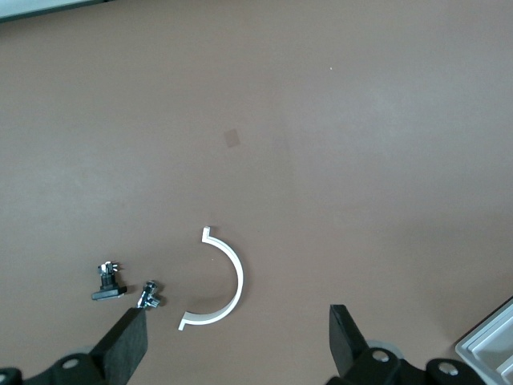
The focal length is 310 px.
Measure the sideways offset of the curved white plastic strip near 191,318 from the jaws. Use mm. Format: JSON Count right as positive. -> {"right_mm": -114}
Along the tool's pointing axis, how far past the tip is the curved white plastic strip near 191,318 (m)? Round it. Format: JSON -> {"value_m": 0.38}
